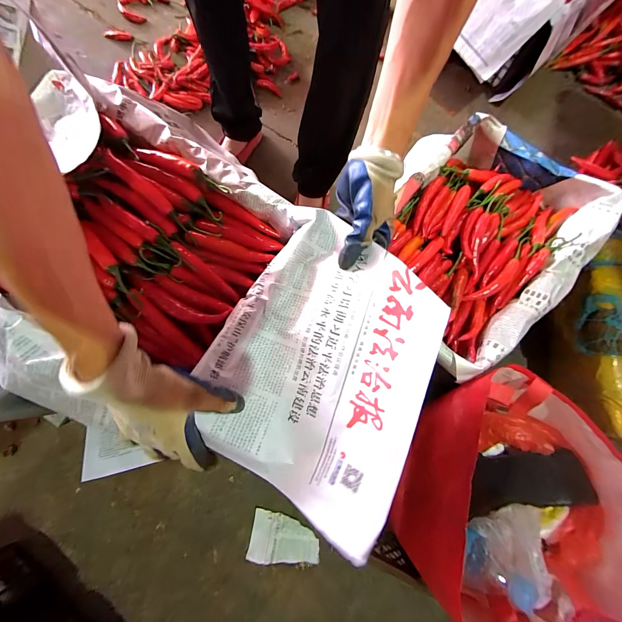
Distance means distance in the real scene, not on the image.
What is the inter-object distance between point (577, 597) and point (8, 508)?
0.951m

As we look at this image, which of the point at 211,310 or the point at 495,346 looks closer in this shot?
the point at 211,310

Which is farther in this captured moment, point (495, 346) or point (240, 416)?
point (495, 346)

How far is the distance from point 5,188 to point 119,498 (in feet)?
2.081

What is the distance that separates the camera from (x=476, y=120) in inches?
22.20

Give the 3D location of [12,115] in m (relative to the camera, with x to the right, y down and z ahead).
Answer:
(-0.174, -0.113, 0.162)

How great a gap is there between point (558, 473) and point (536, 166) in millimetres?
562

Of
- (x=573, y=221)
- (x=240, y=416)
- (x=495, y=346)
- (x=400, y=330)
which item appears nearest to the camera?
(x=400, y=330)

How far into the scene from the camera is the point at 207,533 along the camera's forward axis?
556mm

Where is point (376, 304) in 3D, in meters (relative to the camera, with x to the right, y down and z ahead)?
(0.069, -0.007, 0.293)

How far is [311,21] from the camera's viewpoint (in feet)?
2.910

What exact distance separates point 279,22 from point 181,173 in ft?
2.913

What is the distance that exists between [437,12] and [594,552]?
68.5 cm

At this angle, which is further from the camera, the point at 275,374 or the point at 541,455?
the point at 541,455

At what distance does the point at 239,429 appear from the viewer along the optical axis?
0.306 metres

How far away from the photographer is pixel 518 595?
0.341 m

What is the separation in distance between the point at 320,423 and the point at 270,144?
767 mm

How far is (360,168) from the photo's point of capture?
0.304 m

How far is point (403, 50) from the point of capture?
0.876 feet

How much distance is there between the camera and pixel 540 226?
536 mm

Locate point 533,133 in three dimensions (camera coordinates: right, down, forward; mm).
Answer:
(676, -540, 847)

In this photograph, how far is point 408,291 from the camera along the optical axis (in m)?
0.284

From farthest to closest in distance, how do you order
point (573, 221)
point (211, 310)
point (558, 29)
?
point (558, 29) → point (573, 221) → point (211, 310)
